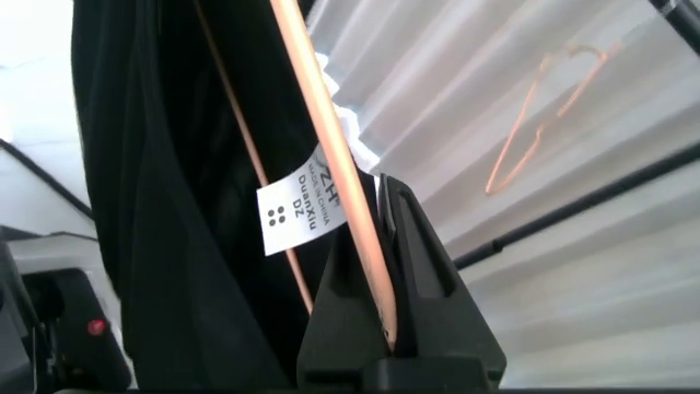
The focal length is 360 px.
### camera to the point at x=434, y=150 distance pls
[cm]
136.6 centimetres

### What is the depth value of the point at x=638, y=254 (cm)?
93.4 centimetres

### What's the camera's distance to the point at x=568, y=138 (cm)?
99.6 centimetres

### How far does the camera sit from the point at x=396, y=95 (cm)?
143.9 centimetres

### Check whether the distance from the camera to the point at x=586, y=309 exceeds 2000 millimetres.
no

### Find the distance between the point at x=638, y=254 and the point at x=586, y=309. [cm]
23.4 centimetres

